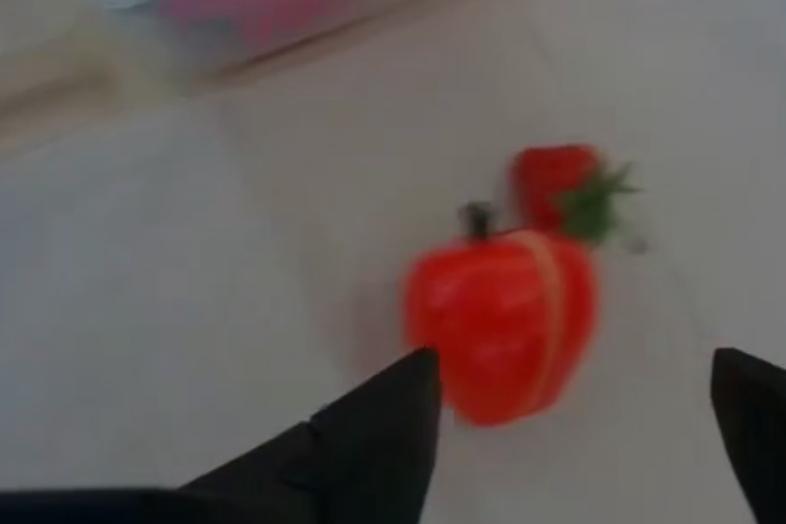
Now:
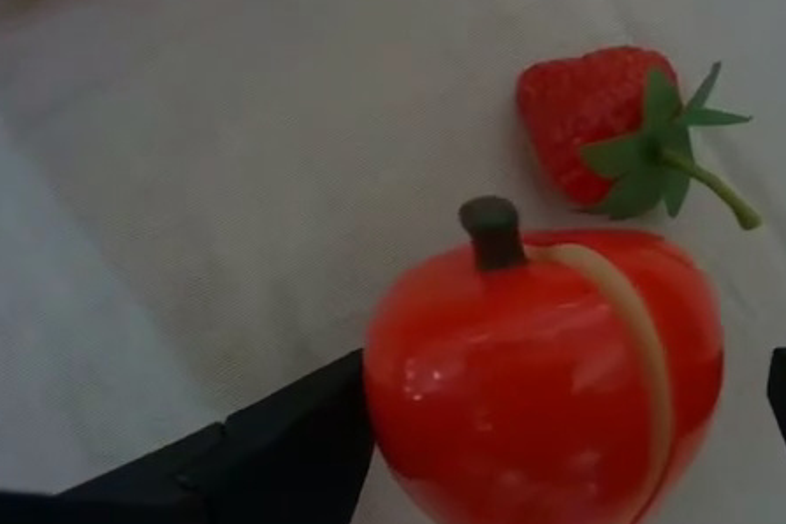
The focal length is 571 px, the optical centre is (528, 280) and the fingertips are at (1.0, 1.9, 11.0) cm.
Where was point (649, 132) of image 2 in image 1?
[587, 193]
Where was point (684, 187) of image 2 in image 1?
[606, 227]
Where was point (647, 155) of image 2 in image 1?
[585, 206]
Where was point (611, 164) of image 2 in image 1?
[563, 208]
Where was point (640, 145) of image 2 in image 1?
[581, 199]
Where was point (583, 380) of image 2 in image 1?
[519, 300]
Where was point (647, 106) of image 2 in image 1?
[586, 178]
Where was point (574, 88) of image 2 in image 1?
[548, 164]
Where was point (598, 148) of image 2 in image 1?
[557, 198]
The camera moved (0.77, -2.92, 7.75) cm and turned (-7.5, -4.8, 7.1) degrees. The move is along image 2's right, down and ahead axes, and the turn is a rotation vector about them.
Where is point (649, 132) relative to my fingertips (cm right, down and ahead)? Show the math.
Match in image 1: (587, 193)
Lens distortion: small
With the camera's turn undone = (587, 193) rotated by (7.5, 4.8, -7.1) degrees = (622, 103)
Disparity in y = 103 − 132 = -29 px
Pixels from centre = 103 − 280 = -177 px
Depth = (focal length × move down − pixels from centre × move ahead) ÷ disparity = (571 × (-2.92) − (-177) × 7.75) ÷ (-29) = (-1667.32 − (-1371.75)) ÷ (-29) = -295.57 ÷ (-29) = 10.2 cm
Right of the camera = (x − centre x) × depth ÷ focal length = (649 − 528) × 10.2 ÷ 571 = 2.2 cm
Down from the camera = (y − centre y) × depth ÷ focal length = (132 − 280) × 10.2 ÷ 571 = -2.6 cm
From the fingertips = (right, down, depth) − fingertips = (2.2, -2.6, 10.2) − (1.0, 1.9, 11.0) = (1.2, -4.5, -0.8) cm
Would the fingertips close on that exact spot? no
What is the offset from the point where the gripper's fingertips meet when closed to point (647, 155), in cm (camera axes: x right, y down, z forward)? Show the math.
Match in image 1: (585, 206)
Lens distortion: small
With the camera's turn undone = (585, 206) rotated by (7.5, 4.8, -7.1) degrees = (621, 117)
Disparity in y = 117 − 155 = -38 px
Pixels from centre = 117 − 280 = -163 px
Depth = (focal length × move down − pixels from centre × move ahead) ÷ disparity = (571 × (-2.92) − (-163) × 7.75) ÷ (-38) = (-1667.32 − (-1263.25)) ÷ (-38) = -404.07 ÷ (-38) = 10.6 cm
Right of the camera = (x − centre x) × depth ÷ focal length = (647 − 528) × 10.6 ÷ 571 = 2.2 cm
Down from the camera = (y − centre y) × depth ÷ focal length = (155 − 280) × 10.6 ÷ 571 = -2.3 cm
From the fingertips = (right, down, depth) − fingertips = (2.2, -2.3, 10.6) − (1.0, 1.9, 11.0) = (1.2, -4.2, -0.4) cm
Would the fingertips close on that exact spot? no
